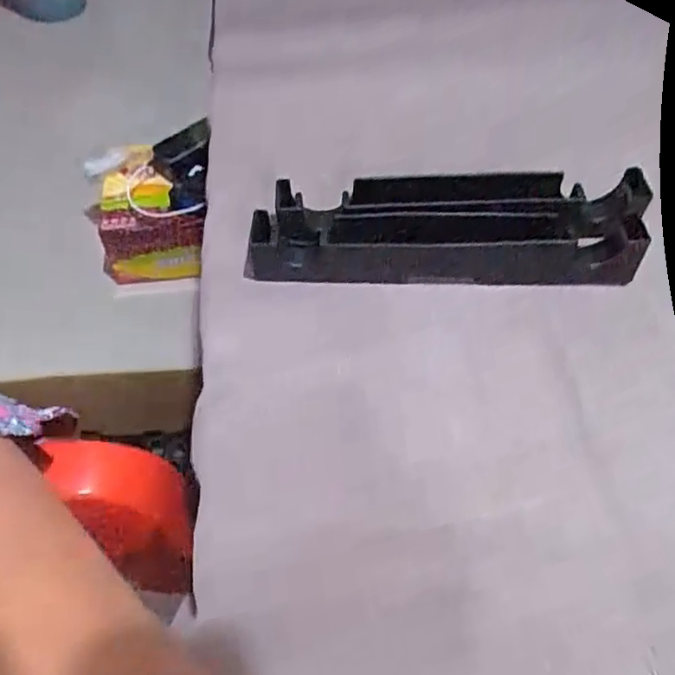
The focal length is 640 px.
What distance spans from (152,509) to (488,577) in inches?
5.61

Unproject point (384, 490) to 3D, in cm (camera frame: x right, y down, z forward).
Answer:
(2.0, 6.4, 26.9)

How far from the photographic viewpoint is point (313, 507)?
26.9 cm

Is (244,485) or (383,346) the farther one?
(383,346)

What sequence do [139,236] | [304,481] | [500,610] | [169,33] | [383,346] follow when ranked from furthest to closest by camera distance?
[139,236], [169,33], [383,346], [304,481], [500,610]

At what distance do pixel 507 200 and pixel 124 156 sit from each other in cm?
86.5

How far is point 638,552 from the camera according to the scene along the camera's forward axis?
0.251m

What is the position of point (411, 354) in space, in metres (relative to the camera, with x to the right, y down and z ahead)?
(0.035, 0.008, 0.306)

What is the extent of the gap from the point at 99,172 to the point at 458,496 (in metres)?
0.985

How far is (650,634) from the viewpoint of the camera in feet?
0.759

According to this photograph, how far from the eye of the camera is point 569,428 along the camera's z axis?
28.4 centimetres

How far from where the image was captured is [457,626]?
23.5 cm

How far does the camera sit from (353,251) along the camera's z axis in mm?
328

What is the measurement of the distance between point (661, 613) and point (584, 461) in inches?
2.51

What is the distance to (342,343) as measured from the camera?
1.019 ft

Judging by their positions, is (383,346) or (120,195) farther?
(120,195)

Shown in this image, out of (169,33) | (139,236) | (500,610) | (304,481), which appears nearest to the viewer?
(500,610)

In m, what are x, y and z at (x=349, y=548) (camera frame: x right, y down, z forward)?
(0.005, 0.084, 0.256)

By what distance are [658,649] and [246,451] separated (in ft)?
0.579

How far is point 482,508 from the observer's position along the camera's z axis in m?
0.262

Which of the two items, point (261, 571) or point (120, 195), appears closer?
point (261, 571)

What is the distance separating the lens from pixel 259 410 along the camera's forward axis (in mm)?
297

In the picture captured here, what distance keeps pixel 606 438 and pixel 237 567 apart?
16.8cm
